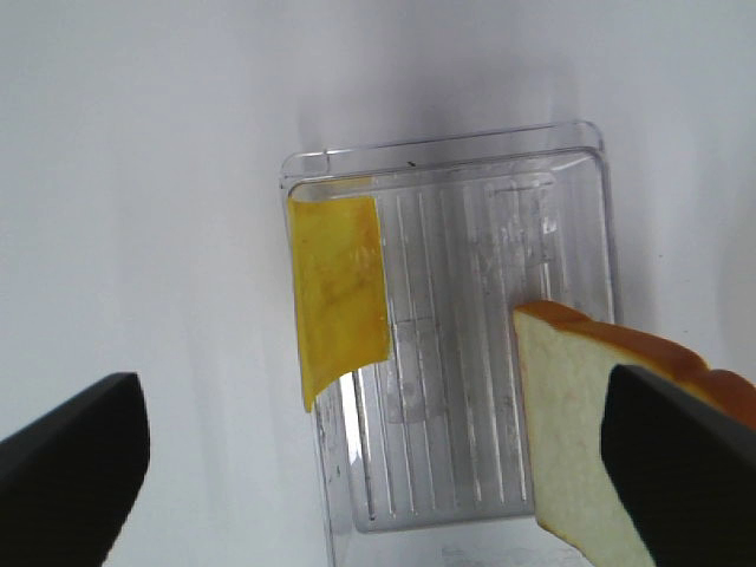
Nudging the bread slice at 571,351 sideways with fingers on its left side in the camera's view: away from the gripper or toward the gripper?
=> Away from the gripper
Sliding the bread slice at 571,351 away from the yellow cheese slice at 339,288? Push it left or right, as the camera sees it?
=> Right
